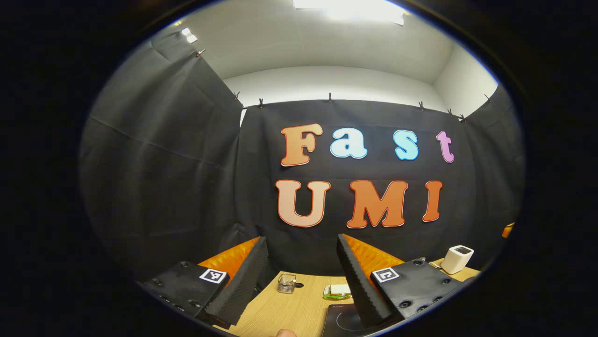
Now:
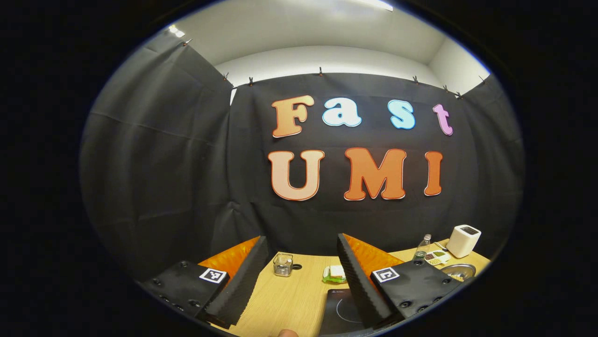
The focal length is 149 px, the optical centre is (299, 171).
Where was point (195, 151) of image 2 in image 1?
[205, 175]
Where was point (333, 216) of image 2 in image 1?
[335, 243]
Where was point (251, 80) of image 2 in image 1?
[261, 102]
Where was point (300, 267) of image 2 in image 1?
[302, 285]
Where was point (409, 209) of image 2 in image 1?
[408, 234]
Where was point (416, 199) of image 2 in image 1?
[415, 225]
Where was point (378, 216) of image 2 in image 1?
[378, 241]
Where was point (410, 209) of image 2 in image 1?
[409, 234]
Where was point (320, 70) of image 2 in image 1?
[330, 96]
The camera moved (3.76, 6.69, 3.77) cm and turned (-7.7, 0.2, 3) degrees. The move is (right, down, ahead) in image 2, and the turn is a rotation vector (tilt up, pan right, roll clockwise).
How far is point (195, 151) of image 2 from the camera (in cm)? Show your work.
Match in image 1: (205, 175)
Lens distortion: too large to triangulate
Depth: about 59.6 cm
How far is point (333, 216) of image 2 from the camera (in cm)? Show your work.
Match in image 1: (335, 243)
Lens distortion: too large to triangulate
Depth: about 75.6 cm
